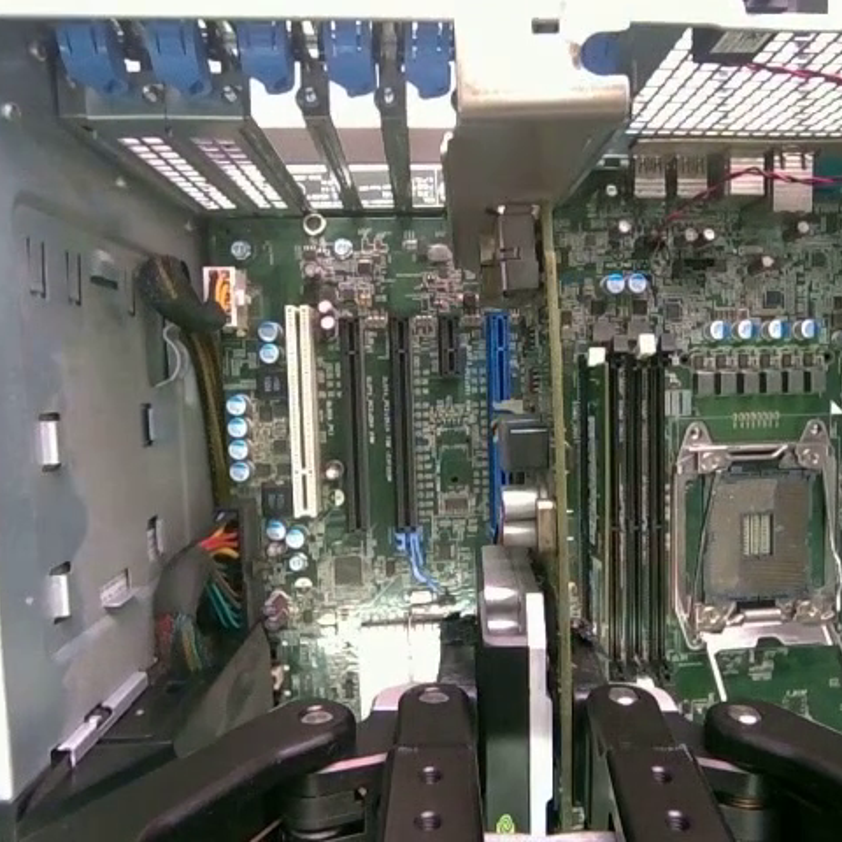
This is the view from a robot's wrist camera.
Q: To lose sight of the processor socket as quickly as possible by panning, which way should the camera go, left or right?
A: left
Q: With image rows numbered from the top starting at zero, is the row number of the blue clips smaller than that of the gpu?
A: yes
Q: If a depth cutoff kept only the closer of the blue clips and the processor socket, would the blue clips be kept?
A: yes
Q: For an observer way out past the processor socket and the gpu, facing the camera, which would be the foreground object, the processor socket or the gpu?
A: the processor socket
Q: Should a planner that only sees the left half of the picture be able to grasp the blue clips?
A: yes
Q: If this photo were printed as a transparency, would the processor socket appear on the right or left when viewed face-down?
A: left
